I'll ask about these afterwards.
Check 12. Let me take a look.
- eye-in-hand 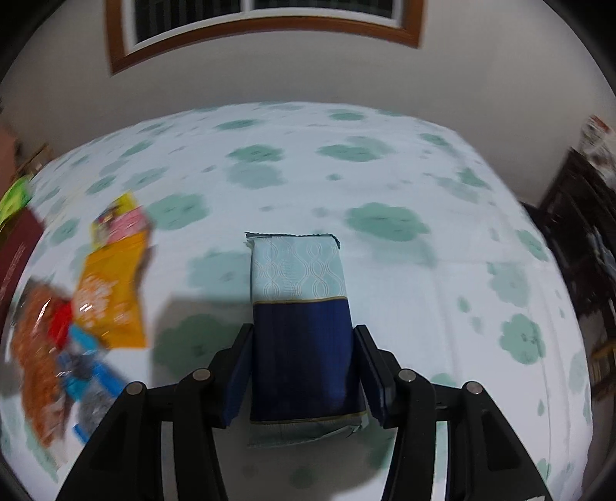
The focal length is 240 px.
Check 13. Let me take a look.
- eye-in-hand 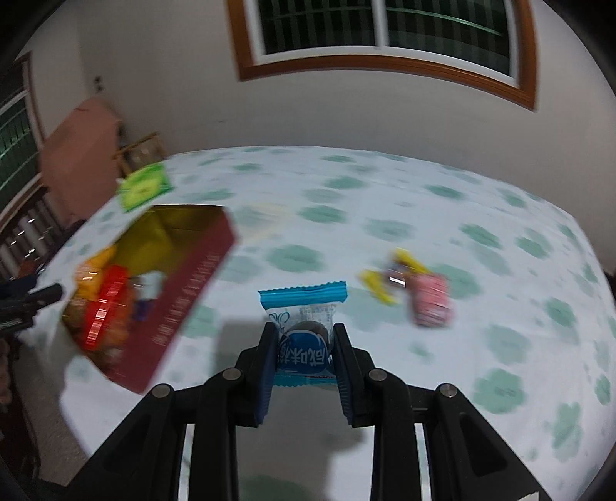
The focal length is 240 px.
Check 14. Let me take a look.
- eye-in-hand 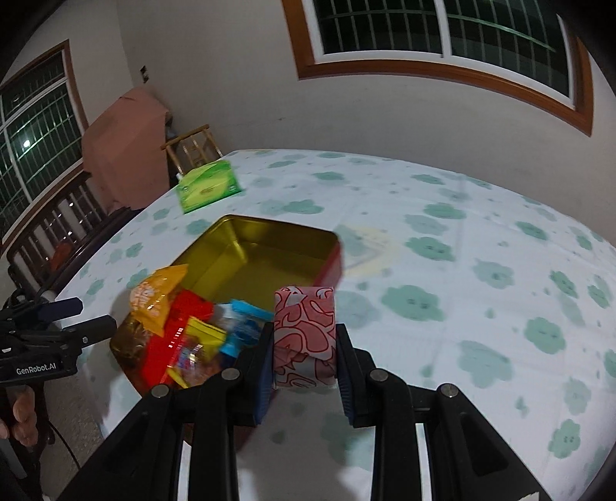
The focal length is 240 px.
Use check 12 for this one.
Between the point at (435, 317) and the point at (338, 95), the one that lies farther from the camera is the point at (338, 95).
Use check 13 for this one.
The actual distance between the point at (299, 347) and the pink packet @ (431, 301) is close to 6 inches.
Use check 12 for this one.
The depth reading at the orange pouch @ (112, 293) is 4 inches.
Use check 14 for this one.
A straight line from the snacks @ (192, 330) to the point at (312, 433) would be 5 inches long.
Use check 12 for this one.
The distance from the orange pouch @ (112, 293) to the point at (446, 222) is 11 inches.
